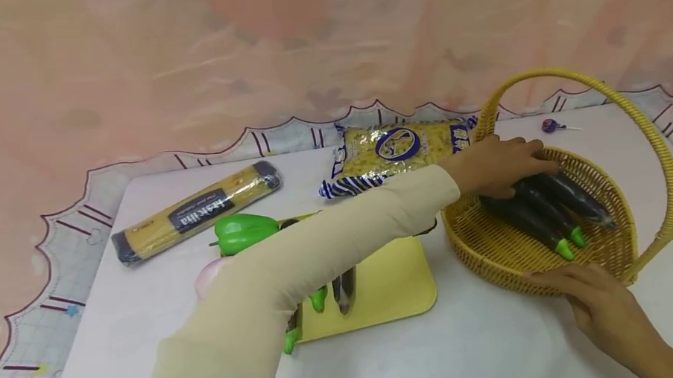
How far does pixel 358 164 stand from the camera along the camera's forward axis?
0.624 metres

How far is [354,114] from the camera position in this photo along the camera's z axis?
2.179 feet

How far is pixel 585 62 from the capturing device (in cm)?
57.2

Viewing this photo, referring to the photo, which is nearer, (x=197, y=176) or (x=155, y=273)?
(x=155, y=273)

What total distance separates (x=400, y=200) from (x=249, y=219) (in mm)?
316

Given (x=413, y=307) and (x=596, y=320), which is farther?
(x=413, y=307)

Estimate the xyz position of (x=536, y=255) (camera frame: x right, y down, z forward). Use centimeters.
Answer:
(29.3, 10.7, 47.9)

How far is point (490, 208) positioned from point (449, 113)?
0.238m

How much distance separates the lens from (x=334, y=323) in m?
0.485

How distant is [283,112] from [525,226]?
1.514ft

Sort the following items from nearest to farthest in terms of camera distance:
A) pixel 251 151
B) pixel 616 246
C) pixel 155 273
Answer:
pixel 616 246, pixel 155 273, pixel 251 151

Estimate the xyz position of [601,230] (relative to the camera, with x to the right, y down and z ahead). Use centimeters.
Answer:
(39.1, 6.7, 46.7)

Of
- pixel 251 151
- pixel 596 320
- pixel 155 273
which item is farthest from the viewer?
pixel 251 151

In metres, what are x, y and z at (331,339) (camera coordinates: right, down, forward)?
(-0.007, 0.226, 0.479)

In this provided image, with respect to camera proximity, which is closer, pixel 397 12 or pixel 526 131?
pixel 397 12

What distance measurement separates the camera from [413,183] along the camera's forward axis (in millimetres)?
326

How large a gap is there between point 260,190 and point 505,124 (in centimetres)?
47.9

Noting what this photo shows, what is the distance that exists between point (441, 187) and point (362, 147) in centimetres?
32.3

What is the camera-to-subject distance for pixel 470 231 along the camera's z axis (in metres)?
0.530

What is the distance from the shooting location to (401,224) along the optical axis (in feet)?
1.068

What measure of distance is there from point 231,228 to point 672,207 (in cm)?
51.9

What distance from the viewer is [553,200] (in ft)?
1.644

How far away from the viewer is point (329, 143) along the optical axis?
0.712 meters
